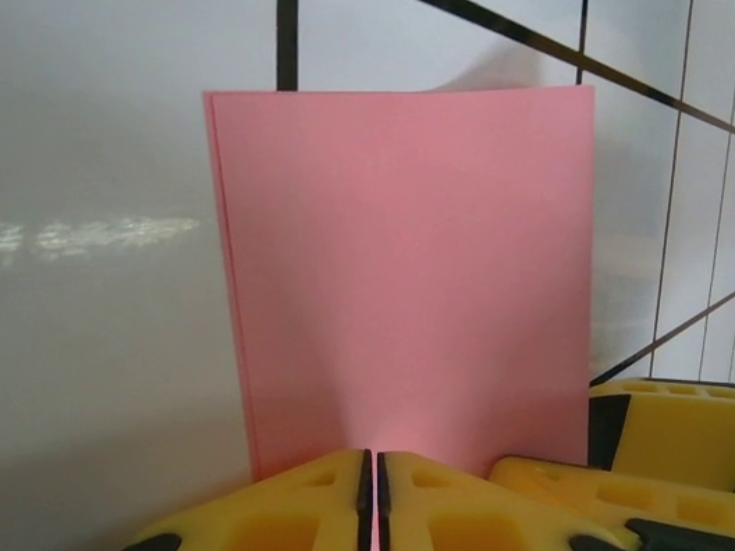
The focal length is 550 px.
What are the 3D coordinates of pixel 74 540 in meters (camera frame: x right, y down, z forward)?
(-0.035, 0.032, 0.065)

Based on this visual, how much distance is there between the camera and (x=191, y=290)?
2.83 inches

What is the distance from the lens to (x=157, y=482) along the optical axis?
72mm

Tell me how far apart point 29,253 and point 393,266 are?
59 mm

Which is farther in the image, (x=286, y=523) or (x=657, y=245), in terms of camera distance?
(x=657, y=245)

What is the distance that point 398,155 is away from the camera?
0.098 metres

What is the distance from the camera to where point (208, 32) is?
0.226 feet

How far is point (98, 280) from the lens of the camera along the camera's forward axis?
63 mm

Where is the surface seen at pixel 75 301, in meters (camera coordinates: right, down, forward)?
(-0.033, 0.003, 0.062)

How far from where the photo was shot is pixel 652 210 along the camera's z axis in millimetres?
211

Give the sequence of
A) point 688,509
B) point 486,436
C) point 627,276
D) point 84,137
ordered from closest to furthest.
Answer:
1. point 84,137
2. point 688,509
3. point 486,436
4. point 627,276

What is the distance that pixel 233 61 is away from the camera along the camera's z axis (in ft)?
0.237

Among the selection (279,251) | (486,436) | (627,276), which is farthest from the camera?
(627,276)

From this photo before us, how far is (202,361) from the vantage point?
75 mm

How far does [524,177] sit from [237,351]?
7.6 centimetres

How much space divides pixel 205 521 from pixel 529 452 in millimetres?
93

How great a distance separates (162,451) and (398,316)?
48mm

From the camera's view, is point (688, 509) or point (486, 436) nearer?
point (688, 509)

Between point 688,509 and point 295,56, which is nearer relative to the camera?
point 295,56

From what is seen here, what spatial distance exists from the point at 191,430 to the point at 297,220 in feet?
0.110

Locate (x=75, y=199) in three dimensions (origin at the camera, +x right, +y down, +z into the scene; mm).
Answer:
(-32, -8, 60)

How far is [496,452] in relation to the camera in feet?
0.427

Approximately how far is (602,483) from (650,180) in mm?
135
